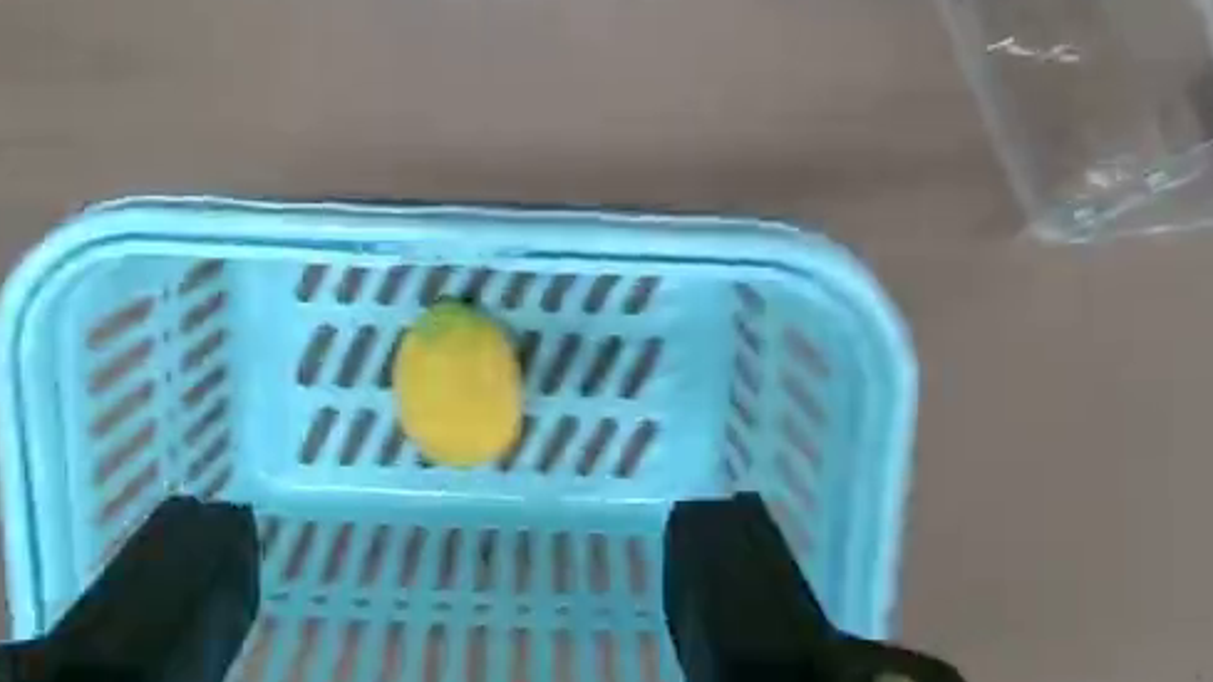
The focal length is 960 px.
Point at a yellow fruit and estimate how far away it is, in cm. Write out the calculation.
Location: (460, 383)
Edge pixels: (458, 303), (458, 467)
Apparent span = 467 - 303 = 164 px
Physical span ≈ 8.1 cm
Depth = focal length · physical span / apparent span = 960 · 8.1 / 164 = 47.4 cm
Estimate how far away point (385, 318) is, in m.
0.514
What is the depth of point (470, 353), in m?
0.466
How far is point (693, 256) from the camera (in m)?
0.320
